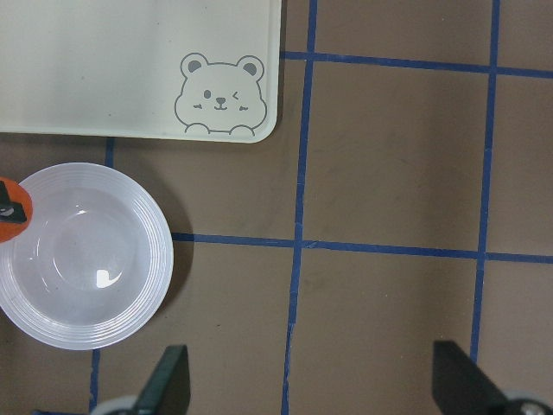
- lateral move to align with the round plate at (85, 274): 26 cm to the left.
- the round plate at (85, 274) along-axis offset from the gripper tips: 34 cm.
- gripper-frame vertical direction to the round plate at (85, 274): Down.
